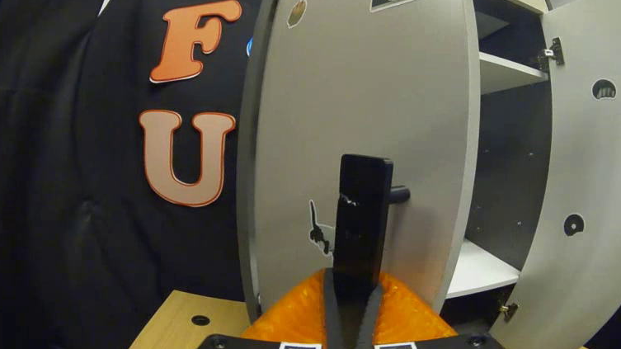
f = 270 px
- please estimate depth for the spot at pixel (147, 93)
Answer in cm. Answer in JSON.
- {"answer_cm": 69}
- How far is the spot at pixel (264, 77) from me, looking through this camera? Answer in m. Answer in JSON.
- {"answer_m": 0.30}
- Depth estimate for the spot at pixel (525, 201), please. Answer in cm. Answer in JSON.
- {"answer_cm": 40}
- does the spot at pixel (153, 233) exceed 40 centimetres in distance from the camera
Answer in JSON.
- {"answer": true}
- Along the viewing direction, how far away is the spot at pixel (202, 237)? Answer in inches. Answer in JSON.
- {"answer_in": 32}
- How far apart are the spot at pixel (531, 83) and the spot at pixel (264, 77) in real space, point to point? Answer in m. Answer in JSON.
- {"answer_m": 0.51}
